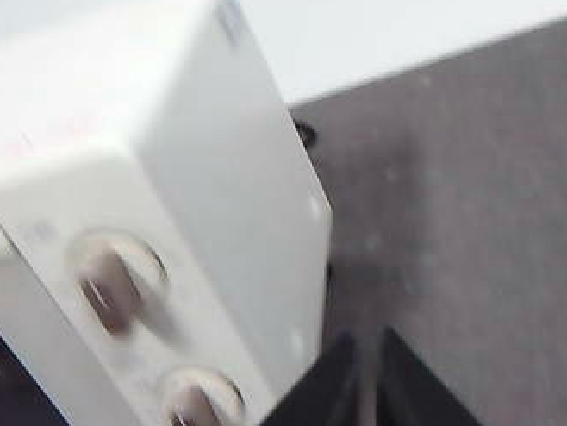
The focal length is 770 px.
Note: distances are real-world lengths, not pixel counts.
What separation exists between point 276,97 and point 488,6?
332mm

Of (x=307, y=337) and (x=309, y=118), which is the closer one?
(x=307, y=337)

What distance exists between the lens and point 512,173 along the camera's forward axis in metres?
0.534

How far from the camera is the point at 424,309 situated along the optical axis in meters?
0.457

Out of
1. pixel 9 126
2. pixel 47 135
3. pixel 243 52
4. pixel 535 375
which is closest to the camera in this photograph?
pixel 47 135

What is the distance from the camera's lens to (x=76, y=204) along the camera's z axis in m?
0.296

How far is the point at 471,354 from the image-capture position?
414 mm

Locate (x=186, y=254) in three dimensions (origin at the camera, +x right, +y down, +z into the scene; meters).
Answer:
(-0.037, 0.016, 0.305)

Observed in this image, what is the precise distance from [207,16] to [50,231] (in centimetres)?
14.3

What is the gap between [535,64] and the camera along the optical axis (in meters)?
0.649

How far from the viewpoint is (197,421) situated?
1.097ft

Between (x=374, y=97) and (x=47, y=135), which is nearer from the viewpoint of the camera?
(x=47, y=135)

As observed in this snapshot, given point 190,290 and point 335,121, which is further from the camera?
point 335,121

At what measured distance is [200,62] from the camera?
1.190ft

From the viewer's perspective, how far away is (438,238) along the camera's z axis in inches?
19.93

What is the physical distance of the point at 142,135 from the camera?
291 millimetres

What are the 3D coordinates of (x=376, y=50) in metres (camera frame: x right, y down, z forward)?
(0.089, -0.157, 0.738)

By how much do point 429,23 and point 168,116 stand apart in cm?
46.7

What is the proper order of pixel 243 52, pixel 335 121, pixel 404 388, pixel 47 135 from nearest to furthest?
pixel 404 388 → pixel 47 135 → pixel 243 52 → pixel 335 121

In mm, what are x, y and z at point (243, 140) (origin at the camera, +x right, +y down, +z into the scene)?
(-20, -36, 390)

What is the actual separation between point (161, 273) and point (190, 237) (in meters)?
0.019

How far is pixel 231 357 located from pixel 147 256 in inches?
2.39

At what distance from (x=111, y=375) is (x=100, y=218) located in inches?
3.26
